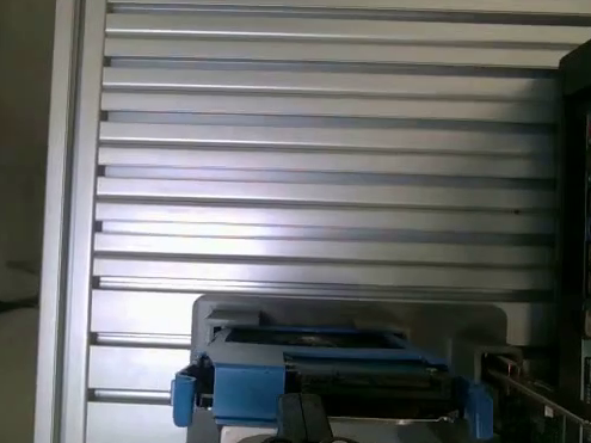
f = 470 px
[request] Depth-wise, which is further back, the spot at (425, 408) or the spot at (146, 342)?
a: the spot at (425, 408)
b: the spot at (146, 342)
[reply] b
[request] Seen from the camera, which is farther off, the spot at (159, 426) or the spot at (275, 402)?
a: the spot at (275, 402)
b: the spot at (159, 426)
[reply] b
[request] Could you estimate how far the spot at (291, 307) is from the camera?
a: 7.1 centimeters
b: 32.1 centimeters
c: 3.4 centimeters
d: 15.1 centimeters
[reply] b
